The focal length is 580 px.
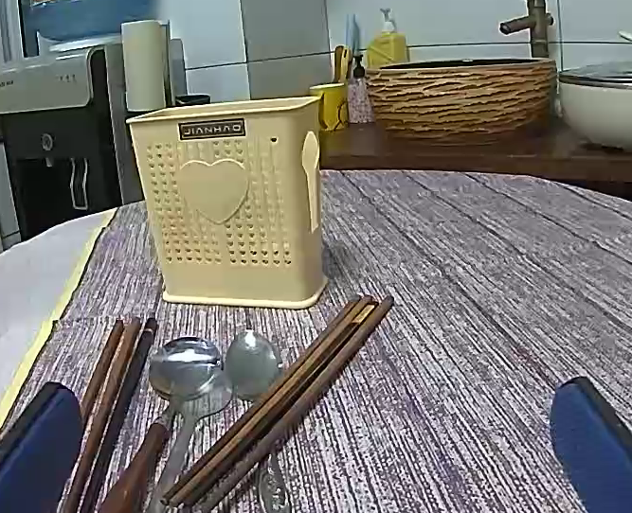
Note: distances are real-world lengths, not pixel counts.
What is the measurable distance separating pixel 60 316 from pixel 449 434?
0.340 m

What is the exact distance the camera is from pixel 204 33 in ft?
3.740

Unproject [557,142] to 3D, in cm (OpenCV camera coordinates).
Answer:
(42.7, -19.7, 95.3)

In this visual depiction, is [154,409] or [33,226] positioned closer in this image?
[154,409]

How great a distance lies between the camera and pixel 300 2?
4.259ft

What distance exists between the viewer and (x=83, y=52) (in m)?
0.940

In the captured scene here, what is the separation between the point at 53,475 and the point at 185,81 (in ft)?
3.948

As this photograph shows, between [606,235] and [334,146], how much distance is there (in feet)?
2.243

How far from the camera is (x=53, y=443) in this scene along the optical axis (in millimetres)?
97

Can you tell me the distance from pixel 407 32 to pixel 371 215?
0.864 meters

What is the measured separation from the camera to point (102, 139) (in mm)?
1003

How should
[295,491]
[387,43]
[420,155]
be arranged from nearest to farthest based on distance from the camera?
[295,491] → [420,155] → [387,43]

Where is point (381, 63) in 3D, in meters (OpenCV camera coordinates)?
(0.156, -0.455, 1.324)

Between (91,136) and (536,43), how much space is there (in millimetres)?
948

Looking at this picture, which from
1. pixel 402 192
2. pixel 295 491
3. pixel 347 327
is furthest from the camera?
pixel 402 192

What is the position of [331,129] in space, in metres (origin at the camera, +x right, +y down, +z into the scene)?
(0.035, -0.295, 1.330)

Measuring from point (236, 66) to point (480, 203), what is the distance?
2.212 ft

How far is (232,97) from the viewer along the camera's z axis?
116.7cm

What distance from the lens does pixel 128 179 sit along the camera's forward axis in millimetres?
1070

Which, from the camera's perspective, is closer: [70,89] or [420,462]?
[420,462]

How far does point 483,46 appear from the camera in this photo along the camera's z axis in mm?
1283

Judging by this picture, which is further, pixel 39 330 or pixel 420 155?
pixel 420 155

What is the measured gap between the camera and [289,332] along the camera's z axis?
1.362 feet
